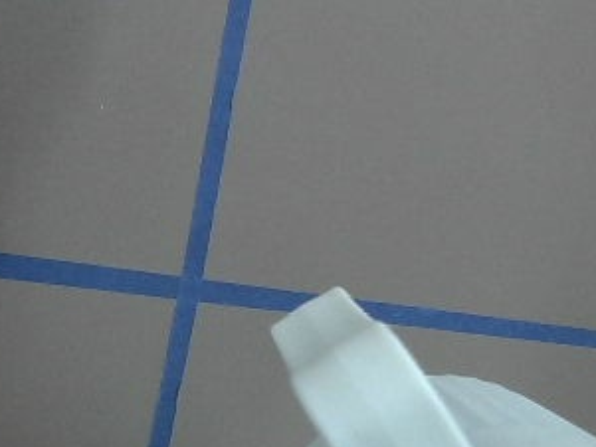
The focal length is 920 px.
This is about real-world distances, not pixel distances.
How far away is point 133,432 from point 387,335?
0.237m

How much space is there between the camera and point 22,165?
0.349 meters

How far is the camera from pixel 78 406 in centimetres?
37.2

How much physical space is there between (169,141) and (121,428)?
121 mm

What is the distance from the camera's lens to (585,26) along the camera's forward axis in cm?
46.7

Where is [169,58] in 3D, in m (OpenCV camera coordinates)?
(-0.052, -0.067, 0.369)

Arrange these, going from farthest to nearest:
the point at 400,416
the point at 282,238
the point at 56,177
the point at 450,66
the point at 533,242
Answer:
the point at 533,242 → the point at 450,66 → the point at 282,238 → the point at 56,177 → the point at 400,416

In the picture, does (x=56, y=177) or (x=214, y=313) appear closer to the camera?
(x=56, y=177)

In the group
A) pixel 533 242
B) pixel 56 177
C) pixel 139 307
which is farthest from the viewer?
pixel 533 242

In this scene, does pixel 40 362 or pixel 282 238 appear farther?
pixel 282 238

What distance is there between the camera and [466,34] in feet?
1.425

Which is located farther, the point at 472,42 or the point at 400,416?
the point at 472,42

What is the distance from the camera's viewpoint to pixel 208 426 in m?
0.401

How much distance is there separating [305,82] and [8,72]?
126mm

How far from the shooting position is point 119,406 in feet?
1.248

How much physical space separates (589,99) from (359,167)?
13.8 cm

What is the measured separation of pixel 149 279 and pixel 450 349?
0.531ft

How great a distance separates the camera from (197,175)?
382 mm

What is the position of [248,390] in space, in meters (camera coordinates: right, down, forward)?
(-0.022, 0.074, 0.408)

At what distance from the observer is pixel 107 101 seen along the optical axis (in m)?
0.360

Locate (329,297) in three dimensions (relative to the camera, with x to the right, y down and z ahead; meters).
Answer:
(0.007, 0.017, 0.211)

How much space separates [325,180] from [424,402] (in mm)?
249

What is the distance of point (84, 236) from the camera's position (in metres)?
0.364
